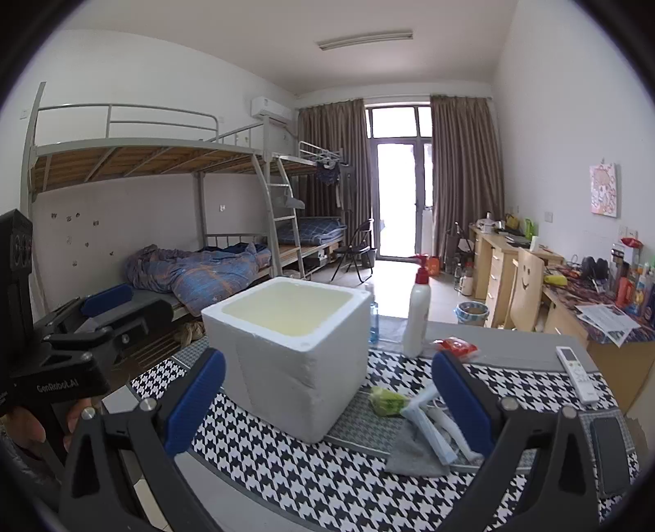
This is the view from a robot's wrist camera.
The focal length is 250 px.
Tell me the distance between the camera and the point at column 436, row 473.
That's 21.1 centimeters.
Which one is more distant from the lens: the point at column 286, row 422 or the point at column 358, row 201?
I'd go with the point at column 358, row 201.
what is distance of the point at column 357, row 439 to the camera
I'd estimate 29.0 centimeters.
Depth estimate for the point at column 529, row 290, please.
I'd estimate 92.3 centimeters.
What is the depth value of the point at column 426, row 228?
Roughly 380.1 centimeters.
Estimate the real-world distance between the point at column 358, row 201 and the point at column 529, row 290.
approx 330.3 centimeters
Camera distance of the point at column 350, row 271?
Its depth is about 366.5 centimeters.
